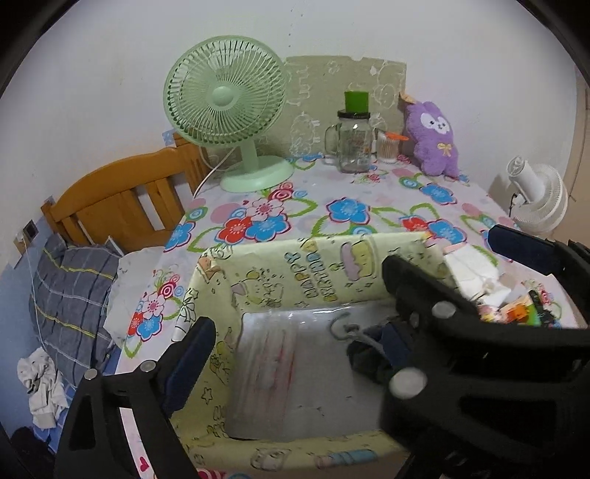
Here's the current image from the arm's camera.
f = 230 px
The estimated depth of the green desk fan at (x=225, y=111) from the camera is 29.5 centimeters.
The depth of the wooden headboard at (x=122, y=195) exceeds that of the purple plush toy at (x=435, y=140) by 15.9 centimeters.
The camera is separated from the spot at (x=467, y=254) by 22.9 centimeters.
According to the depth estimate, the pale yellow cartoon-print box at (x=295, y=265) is 18.3 centimeters from the camera.
